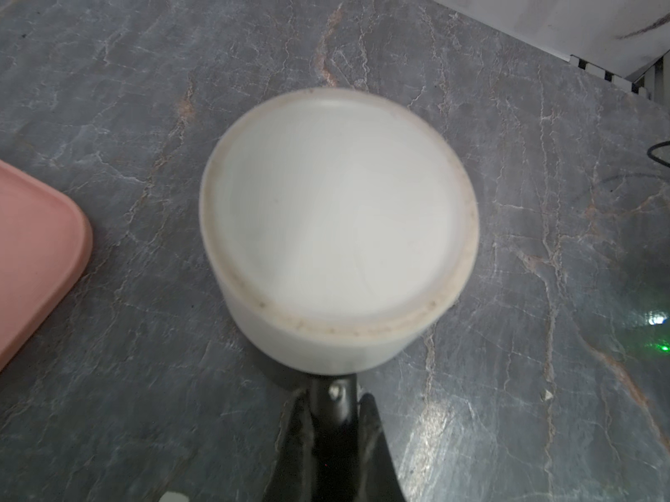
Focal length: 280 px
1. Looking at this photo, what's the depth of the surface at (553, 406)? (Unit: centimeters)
15.5 cm.
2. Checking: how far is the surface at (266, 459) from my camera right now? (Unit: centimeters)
13.2 cm.
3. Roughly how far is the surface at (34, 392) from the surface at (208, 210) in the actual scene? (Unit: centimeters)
14.7 cm.
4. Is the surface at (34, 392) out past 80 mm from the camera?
Yes.
